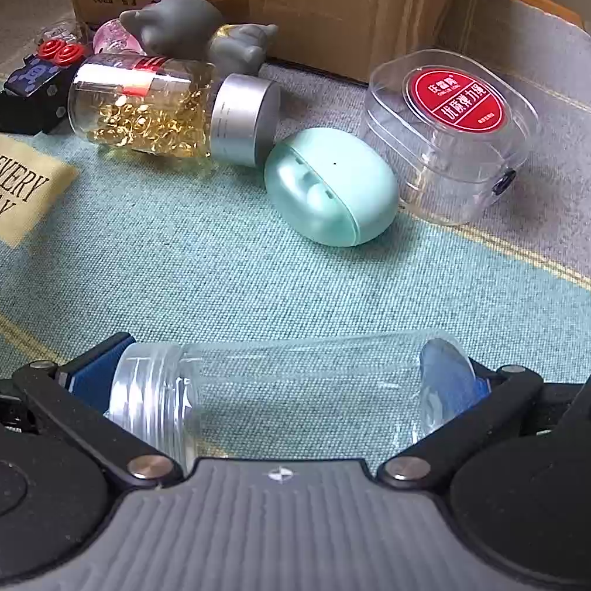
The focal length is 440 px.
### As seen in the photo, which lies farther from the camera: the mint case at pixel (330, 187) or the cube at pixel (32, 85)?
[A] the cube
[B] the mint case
[A]

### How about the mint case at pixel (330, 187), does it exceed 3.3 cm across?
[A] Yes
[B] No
[A]

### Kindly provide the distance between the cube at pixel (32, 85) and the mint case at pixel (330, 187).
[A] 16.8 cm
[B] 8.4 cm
[A]

